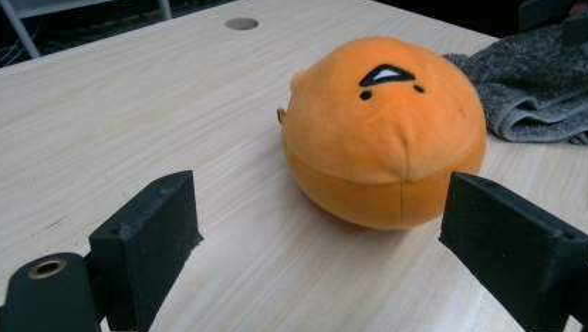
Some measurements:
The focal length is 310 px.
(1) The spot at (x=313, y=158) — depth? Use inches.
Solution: 6.5
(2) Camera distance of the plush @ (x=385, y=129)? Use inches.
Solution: 5.6
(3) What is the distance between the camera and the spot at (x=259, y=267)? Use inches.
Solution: 7.6
